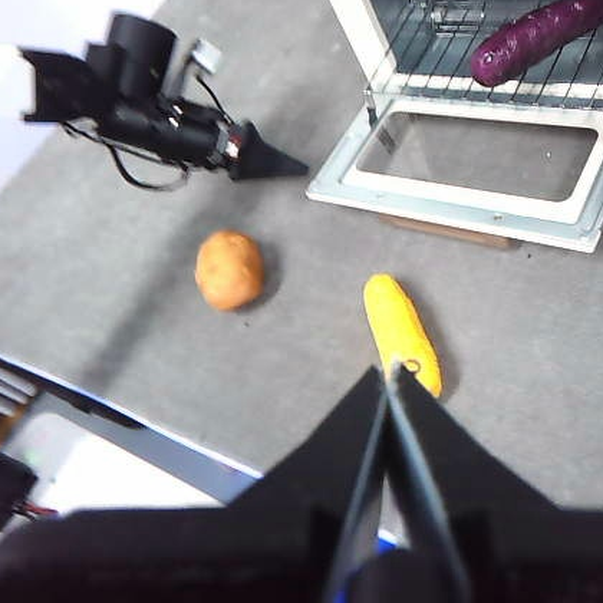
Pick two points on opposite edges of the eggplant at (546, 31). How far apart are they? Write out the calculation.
True size ~ 4.2 cm
Edges: (534, 9), (558, 51)
Size in the image = sqrt((558 - 534)**2 + (51 - 9)**2) = 48 px
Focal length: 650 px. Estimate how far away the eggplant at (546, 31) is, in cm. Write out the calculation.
Depth = focal length * true size / size in the image = 650 * 4.2 / 48 = 56.9 cm
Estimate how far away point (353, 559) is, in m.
0.087
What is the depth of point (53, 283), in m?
0.768
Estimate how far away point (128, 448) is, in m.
0.607
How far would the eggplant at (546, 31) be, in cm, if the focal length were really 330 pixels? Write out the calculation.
Depth = focal length * true size / size in the image = 330 * 4.2 / 48 = 28.9 cm
